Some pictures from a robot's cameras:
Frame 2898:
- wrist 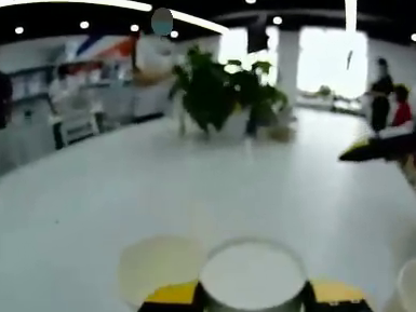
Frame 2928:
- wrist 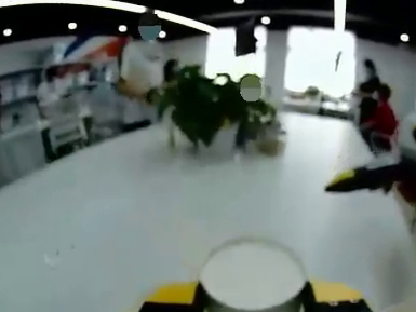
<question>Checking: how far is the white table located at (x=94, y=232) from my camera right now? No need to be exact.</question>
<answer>The distance between the lens and the white table located at (x=94, y=232) is 39cm.</answer>
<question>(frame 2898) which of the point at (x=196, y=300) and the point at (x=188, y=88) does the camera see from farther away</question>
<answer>Between the point at (x=188, y=88) and the point at (x=196, y=300), the one that lies farther from the camera is the point at (x=188, y=88).</answer>
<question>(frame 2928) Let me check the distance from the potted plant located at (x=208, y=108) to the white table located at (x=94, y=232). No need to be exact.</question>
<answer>Measured point to point, the potted plant located at (x=208, y=108) and the white table located at (x=94, y=232) are 46cm apart.</answer>
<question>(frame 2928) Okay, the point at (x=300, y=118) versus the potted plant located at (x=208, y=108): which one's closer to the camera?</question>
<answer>Weighing the point at (x=300, y=118) against the potted plant located at (x=208, y=108) for camera distance, the nearer is the potted plant located at (x=208, y=108).</answer>
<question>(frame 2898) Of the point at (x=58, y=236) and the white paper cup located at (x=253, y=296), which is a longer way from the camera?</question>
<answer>Of the point at (x=58, y=236) and the white paper cup located at (x=253, y=296), the one with the larger depth is the point at (x=58, y=236).</answer>
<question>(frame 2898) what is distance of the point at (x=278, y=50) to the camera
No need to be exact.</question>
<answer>The point at (x=278, y=50) sits 490cm from the camera.</answer>
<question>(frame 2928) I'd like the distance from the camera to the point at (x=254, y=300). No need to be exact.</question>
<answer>By my estimate, the point at (x=254, y=300) is 8cm from the camera.</answer>
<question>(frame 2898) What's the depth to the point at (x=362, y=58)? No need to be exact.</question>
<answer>The z-distance from the camera to the point at (x=362, y=58) is 378cm.</answer>
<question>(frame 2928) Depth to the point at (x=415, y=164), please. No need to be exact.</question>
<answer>By my estimate, the point at (x=415, y=164) is 21cm from the camera.</answer>
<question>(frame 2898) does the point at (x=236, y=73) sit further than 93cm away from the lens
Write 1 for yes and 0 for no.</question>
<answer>0</answer>
